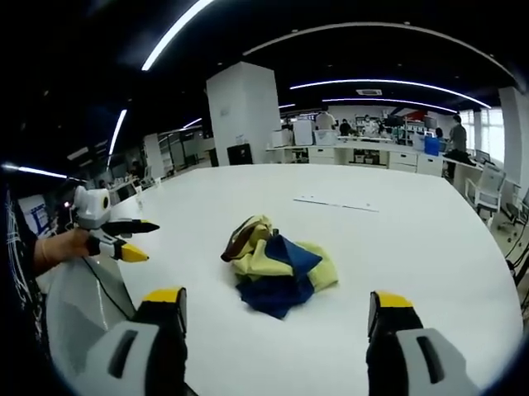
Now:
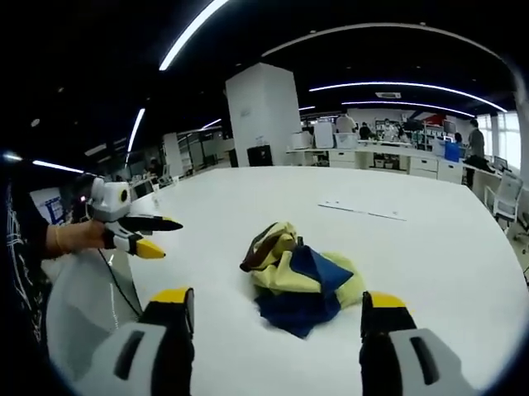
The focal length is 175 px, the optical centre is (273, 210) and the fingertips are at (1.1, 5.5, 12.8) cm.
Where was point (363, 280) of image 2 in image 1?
[334, 265]
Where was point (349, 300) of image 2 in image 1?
[322, 284]
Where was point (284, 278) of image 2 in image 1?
[260, 264]
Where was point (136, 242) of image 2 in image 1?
[121, 247]
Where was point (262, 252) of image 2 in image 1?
[239, 242]
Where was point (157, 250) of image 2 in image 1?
[141, 254]
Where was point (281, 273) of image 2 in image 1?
[256, 259]
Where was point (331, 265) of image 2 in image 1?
[302, 251]
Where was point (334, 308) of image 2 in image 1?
[307, 289]
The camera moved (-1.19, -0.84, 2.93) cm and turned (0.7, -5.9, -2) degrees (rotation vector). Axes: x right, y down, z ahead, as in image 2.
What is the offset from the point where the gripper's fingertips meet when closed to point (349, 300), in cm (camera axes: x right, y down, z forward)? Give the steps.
In image 1: (322, 284)
Lens distortion: too large to triangulate
Depth ≈ 21.6 cm
Right of the camera ≈ 11.1 cm
Down from the camera ≈ 13.3 cm
Offset = (right, down, depth) - fingertips = (11.1, 13.3, 21.6) - (1.1, 5.5, 12.8) = (10.0, 7.8, 8.8) cm
Would the fingertips close on that exact spot? no
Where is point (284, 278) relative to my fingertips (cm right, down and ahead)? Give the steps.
In image 1: (260, 264)
Lens distortion: too large to triangulate
Depth ≈ 21.4 cm
Right of the camera ≈ 1.4 cm
Down from the camera ≈ 8.8 cm
Offset = (right, down, depth) - fingertips = (1.4, 8.8, 21.4) - (1.1, 5.5, 12.8) = (0.3, 3.3, 8.6) cm
Would the fingertips close on that exact spot? no
